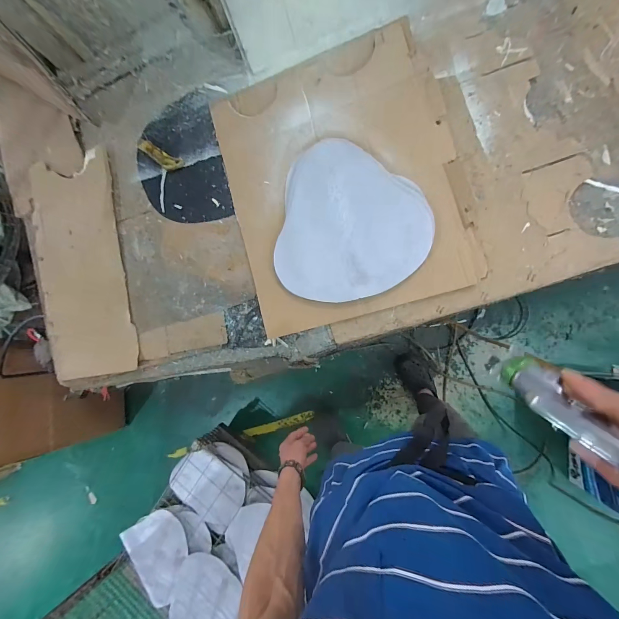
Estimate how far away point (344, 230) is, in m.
0.634
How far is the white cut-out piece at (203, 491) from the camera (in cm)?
121.0
